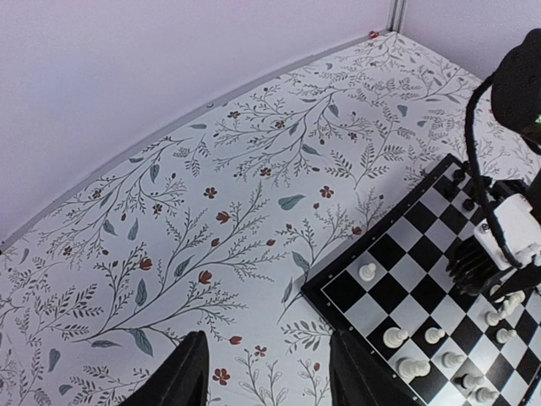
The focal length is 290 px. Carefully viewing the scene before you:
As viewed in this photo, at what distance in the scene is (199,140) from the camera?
1.325 feet

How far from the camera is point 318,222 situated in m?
0.322

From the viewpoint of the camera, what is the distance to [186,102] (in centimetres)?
45.4

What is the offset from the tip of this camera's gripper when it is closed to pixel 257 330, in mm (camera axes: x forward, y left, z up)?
(167, 11, -76)

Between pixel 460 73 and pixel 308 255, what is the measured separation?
0.535 metres

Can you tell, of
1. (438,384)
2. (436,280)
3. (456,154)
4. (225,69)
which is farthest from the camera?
(225,69)

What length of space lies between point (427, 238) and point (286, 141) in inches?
8.71

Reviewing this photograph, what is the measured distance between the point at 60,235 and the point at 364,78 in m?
0.556

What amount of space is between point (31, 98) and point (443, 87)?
0.678 metres

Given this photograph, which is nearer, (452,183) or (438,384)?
(438,384)

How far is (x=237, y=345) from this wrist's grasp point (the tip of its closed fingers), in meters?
0.185

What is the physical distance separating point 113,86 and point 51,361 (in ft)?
1.217

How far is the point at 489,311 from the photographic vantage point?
227 mm

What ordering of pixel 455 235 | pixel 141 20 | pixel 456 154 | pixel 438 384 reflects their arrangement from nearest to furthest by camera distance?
pixel 438 384
pixel 455 235
pixel 141 20
pixel 456 154

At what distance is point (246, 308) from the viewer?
27.3 cm

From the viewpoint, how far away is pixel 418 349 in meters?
0.220

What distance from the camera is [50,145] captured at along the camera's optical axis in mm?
334

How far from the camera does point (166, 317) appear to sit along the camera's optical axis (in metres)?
0.270

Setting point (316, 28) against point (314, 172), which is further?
point (316, 28)

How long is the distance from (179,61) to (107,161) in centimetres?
19.7

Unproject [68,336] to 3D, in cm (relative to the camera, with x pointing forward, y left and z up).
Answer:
(25.5, 23.2, -16.0)

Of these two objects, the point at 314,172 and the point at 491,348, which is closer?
the point at 491,348

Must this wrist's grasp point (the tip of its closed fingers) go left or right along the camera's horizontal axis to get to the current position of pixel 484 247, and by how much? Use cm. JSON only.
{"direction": "right", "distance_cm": 14.0}

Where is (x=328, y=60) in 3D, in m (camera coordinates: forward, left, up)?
(0.507, -0.117, 0.268)

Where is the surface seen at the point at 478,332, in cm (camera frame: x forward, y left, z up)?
(21.8, -21.4, -13.6)

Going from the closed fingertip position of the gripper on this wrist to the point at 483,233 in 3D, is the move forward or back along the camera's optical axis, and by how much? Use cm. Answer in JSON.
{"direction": "forward", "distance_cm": 6.0}

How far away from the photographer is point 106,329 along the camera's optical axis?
26.2 cm
